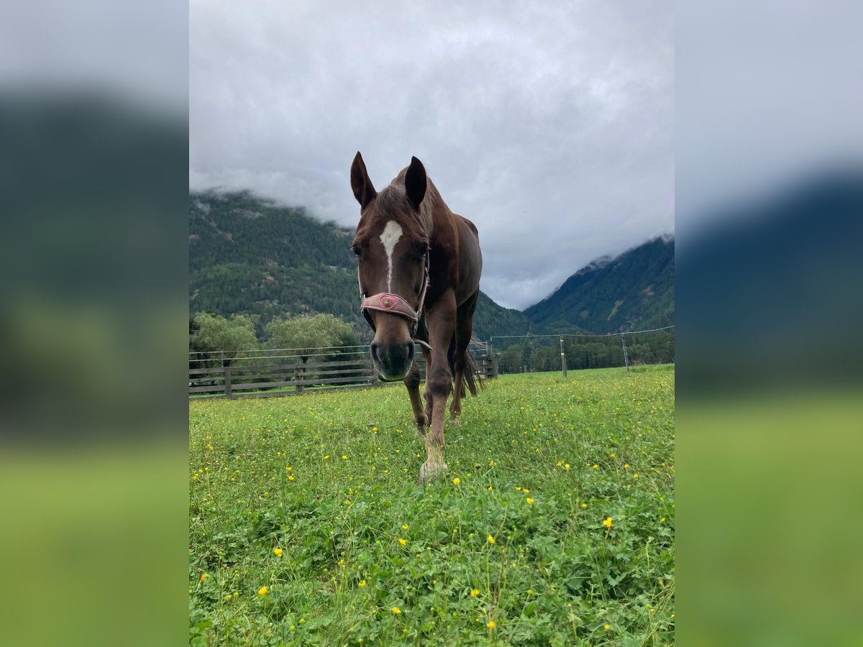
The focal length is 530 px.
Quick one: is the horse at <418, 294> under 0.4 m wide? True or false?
False
